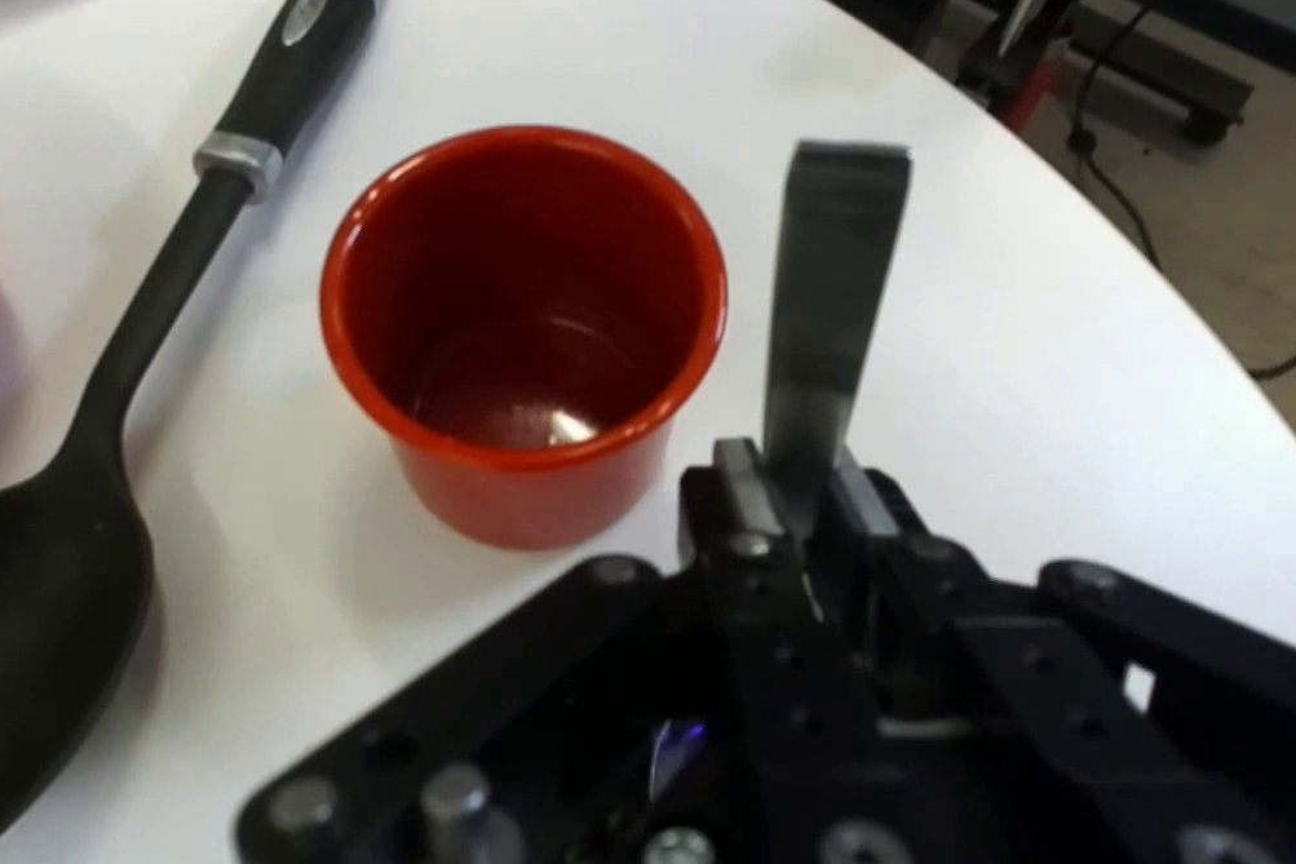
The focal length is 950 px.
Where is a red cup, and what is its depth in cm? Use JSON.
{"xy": [521, 297], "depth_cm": 29.0}
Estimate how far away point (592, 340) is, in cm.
29.9
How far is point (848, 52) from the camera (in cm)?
36.0
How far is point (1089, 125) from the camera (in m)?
1.429
